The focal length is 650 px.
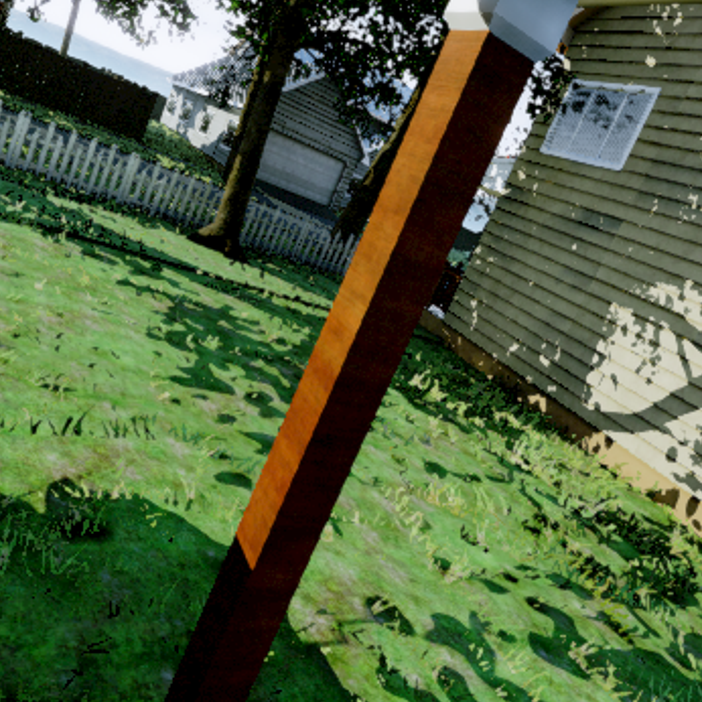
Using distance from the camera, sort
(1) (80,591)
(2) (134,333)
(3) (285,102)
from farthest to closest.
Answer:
(3) (285,102) → (2) (134,333) → (1) (80,591)

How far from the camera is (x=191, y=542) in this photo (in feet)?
13.1

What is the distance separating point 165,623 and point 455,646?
179cm

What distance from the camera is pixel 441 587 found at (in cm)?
464

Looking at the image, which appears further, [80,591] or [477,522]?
[477,522]

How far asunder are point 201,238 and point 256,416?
7.08 m

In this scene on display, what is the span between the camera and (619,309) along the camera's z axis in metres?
9.69

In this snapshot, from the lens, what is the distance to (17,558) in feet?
10.9

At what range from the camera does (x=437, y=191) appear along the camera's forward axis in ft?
4.04

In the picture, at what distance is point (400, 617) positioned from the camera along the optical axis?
4132mm

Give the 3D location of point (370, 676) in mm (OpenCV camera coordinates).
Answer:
(108, 1711, 3558)

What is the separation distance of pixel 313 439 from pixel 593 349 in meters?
9.42

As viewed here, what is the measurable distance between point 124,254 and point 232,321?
7.32ft

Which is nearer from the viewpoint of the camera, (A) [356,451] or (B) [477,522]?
(A) [356,451]

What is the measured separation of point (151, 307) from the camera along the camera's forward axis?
7.71m

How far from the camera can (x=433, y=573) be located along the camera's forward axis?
15.6ft

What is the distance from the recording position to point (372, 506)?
5343 millimetres

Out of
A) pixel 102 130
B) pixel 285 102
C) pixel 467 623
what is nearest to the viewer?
pixel 467 623

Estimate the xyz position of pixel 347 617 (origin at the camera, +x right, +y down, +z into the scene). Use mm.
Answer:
(-11, 1554, 3929)

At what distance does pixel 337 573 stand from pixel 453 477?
2573mm

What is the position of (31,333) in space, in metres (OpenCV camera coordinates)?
(-2.77, -0.17, 5.74)

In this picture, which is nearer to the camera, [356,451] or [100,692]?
[356,451]

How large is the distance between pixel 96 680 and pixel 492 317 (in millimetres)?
9997
